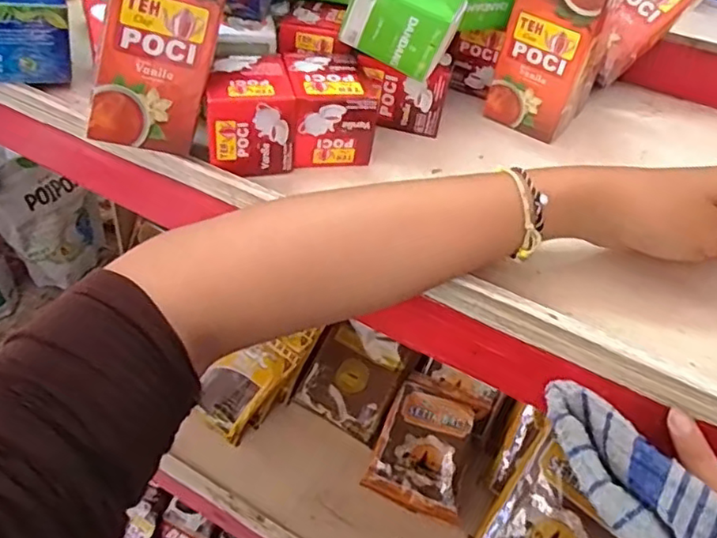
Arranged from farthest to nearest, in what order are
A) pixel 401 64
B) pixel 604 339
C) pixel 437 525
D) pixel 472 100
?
1. pixel 437 525
2. pixel 472 100
3. pixel 401 64
4. pixel 604 339

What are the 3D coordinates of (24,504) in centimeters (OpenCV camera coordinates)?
(-11.3, 7.8, 21.8)

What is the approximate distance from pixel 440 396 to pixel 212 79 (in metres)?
0.48

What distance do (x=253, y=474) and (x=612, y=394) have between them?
0.47 metres

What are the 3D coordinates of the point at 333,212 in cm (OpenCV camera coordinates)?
(-1.2, -2.8, 29.4)

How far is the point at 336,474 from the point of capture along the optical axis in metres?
0.70

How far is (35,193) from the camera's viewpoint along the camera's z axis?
77.9cm

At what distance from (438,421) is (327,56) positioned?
0.45m

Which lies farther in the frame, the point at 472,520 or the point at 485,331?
the point at 472,520

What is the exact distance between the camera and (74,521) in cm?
22.6

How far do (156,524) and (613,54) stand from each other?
2.842 feet

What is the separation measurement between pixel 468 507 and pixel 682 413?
0.41 meters

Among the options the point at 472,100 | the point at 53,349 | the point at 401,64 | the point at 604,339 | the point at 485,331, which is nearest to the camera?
the point at 53,349

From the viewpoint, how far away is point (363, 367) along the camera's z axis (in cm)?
75.4

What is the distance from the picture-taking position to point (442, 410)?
2.374ft

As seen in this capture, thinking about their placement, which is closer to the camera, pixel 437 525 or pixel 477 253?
pixel 477 253

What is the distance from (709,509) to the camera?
0.855ft

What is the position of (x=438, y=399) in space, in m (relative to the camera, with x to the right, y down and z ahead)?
(0.092, 0.147, 0.733)

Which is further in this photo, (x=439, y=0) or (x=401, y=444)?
(x=401, y=444)

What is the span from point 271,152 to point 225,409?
0.41 m

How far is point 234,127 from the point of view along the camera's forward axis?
375 millimetres

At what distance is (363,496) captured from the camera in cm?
68.8

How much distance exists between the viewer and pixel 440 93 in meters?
0.44
